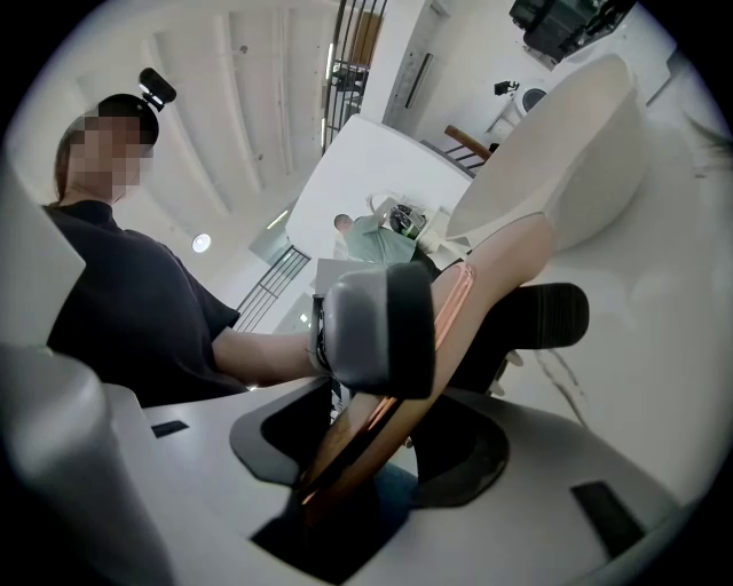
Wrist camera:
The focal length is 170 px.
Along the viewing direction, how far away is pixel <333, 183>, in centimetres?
223.3 centimetres
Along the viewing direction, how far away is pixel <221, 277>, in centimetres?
423.1 centimetres
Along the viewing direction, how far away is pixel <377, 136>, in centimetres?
141.0 centimetres
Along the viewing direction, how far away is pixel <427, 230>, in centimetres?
159.2 centimetres
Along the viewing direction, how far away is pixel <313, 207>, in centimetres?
293.4 centimetres
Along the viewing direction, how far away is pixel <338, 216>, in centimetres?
188.7 centimetres
